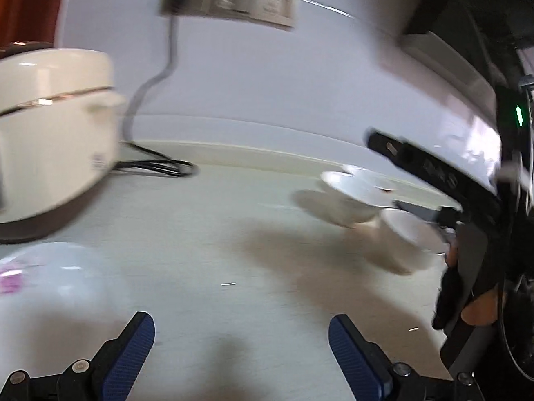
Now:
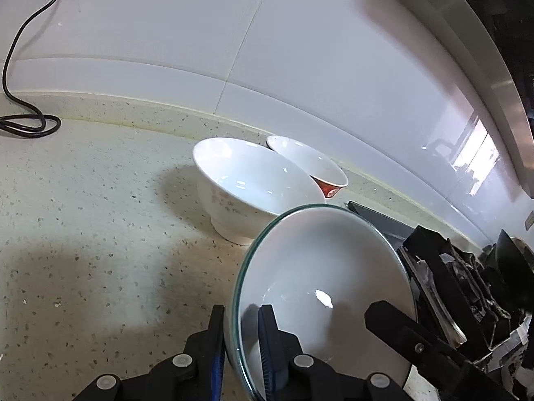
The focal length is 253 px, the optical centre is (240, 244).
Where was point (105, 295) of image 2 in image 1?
[307, 251]
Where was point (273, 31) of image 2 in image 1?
[327, 91]
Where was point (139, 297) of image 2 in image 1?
[322, 251]
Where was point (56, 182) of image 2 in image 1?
[232, 203]
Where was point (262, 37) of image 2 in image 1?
[321, 96]
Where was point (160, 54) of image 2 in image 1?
[257, 113]
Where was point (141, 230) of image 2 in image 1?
[303, 223]
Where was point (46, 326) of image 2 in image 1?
[288, 268]
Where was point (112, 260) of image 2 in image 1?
[300, 237]
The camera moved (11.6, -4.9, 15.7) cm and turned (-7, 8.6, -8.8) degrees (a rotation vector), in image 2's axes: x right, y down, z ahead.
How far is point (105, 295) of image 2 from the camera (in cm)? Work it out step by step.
Match in image 1: (307, 251)
Lens distortion: too large to triangulate
Estimated depth ≈ 13.5 cm
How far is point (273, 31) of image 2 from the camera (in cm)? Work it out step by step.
Match in image 1: (327, 91)
Lens distortion: too large to triangulate
Estimated depth ≈ 24.2 cm
